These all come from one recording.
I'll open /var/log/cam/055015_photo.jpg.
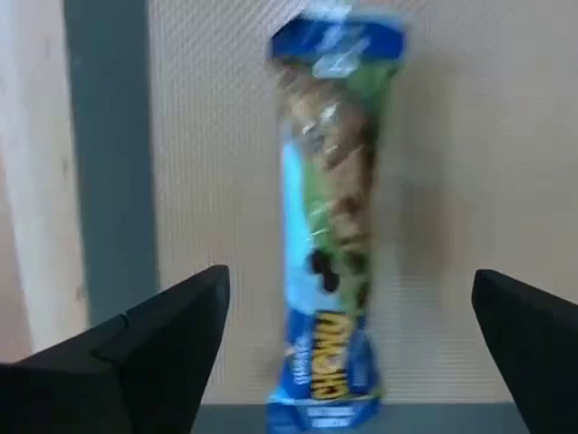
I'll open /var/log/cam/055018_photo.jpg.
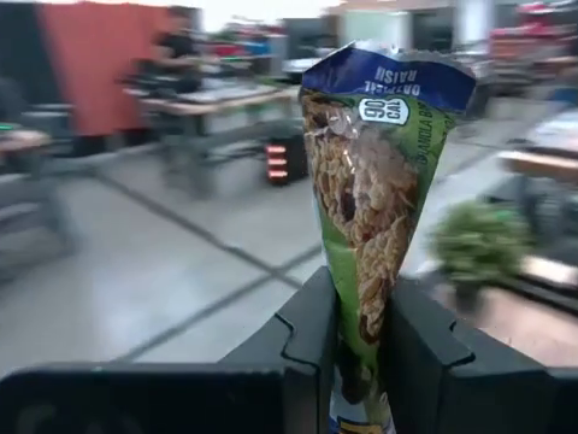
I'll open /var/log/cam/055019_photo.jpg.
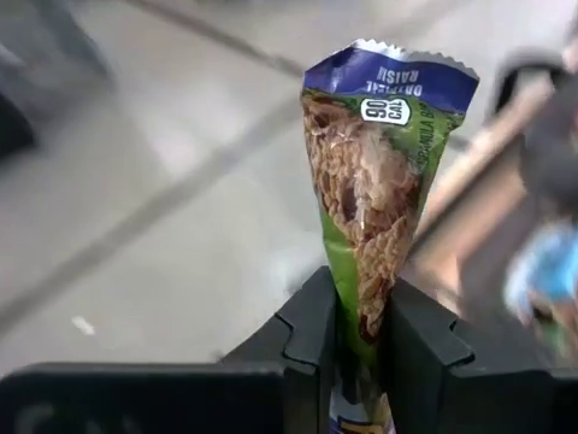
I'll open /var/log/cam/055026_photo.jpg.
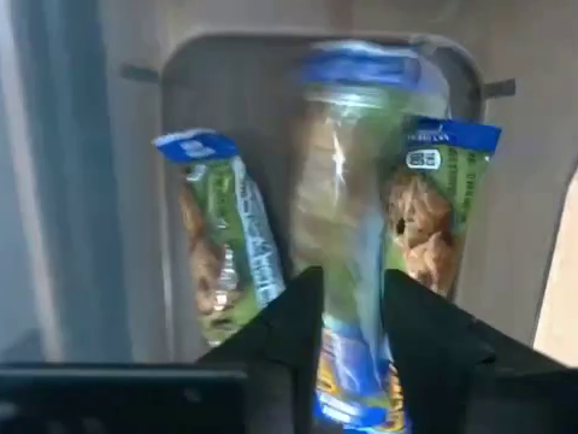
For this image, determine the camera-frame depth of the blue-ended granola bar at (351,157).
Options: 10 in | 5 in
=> 5 in
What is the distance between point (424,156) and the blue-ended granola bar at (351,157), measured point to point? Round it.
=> 1 in
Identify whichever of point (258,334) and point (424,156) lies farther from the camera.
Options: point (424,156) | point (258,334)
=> point (424,156)
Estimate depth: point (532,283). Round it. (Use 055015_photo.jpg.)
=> 6 in
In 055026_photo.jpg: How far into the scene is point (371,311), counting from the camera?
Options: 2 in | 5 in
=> 5 in
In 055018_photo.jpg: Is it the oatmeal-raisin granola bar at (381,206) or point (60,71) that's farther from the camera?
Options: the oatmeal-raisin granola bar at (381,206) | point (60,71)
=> point (60,71)
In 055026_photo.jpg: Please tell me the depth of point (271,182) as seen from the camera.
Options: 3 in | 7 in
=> 7 in
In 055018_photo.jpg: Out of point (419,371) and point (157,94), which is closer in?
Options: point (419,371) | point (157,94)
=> point (419,371)
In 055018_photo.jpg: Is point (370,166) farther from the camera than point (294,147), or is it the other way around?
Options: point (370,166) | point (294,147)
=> point (294,147)
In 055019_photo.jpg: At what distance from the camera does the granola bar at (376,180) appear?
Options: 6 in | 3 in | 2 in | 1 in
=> 3 in
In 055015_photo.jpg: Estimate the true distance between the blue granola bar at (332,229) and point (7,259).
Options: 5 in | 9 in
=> 5 in
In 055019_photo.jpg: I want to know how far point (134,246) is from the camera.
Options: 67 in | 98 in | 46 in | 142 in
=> 67 in
